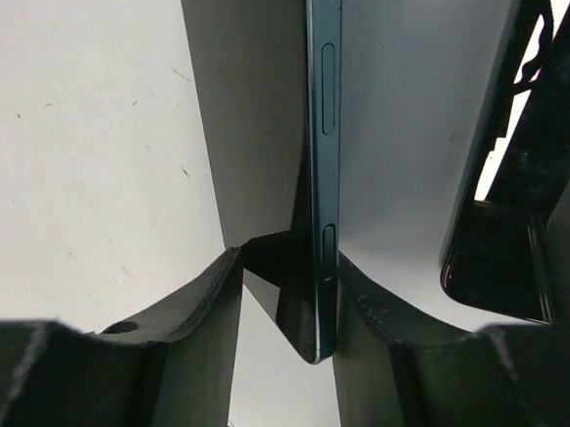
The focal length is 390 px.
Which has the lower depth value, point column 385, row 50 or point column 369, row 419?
Point column 369, row 419.

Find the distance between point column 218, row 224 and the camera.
17.0 cm.

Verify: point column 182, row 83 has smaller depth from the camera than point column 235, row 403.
Yes.

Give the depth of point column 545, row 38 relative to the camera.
8.9 cm.

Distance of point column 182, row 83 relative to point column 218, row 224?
6.2 cm.

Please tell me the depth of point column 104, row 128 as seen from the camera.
16.4 cm.

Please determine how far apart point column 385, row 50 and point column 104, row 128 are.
12.0 cm.

